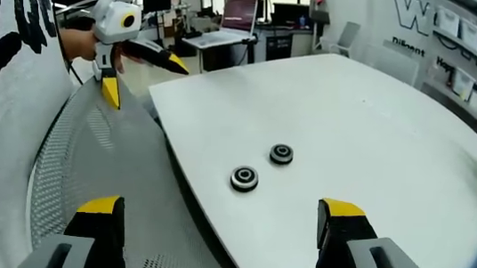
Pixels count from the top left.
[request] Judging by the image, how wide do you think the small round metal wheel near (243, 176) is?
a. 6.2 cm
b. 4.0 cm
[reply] b
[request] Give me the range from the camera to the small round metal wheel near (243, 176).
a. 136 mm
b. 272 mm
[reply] b
